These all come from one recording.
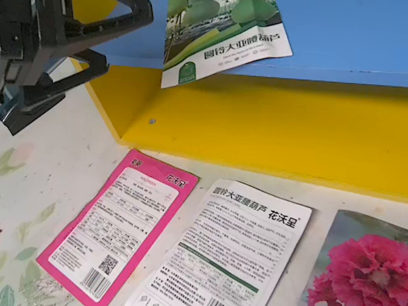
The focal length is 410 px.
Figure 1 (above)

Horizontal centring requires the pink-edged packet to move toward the right.
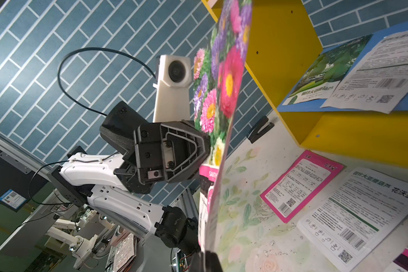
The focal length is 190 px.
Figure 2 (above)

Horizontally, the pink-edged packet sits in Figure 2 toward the right.
